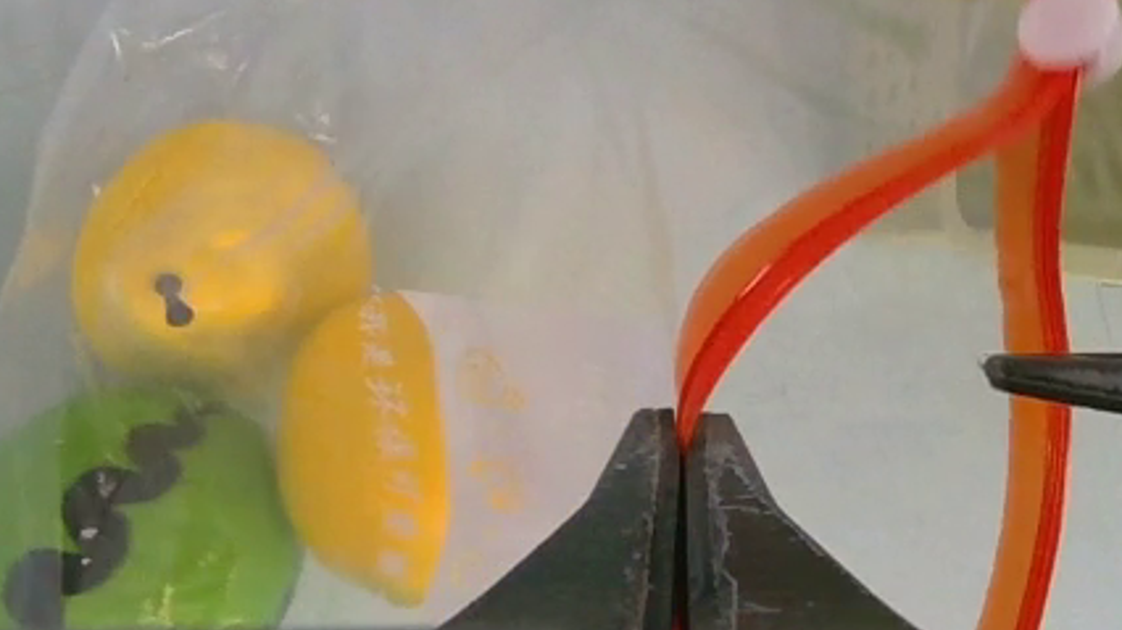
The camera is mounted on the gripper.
What is the depth value of the green toy watermelon located at (114, 528)?
=> 10.1 in
how wide would u say the yellow lemon located at (222, 254) is
=> 2.8 in
Quick one: depth of the yellow lemon located at (222, 254)?
=> 10.6 in
